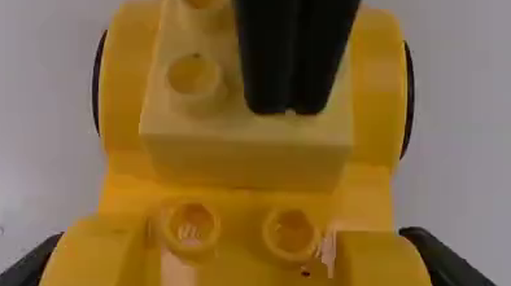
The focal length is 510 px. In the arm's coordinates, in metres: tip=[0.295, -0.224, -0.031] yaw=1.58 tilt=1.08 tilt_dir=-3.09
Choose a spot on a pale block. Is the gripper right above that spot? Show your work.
Pale block: pixel (244, 155)
Where the gripper would land: (236, 259)
Error right in the picture: about 0.003 m
Error up in the picture: about 0.009 m
Picture right, in the arm's axes = (cos(yaw), sin(yaw)) = (cos(1.58), sin(1.58)) = (-0.009, 1.000)
Picture up, in the arm's axes = (-sin(yaw), cos(yaw)) = (-1.000, -0.009)
Move = error right * picture right + error up * picture up = 0.003 * (-0.009, 1.000) + 0.009 * (-1.000, -0.009) = (-0.009, 0.003) m
Goal = tip + move = (0.295, -0.224) + (-0.009, 0.003) = (0.286, -0.221) m
Length of the move = sqrt((-0.009)^2 + 0.003^2) = 0.009 m
Lined up (within 0.02 m)? 0.009 < 0.02, so yes
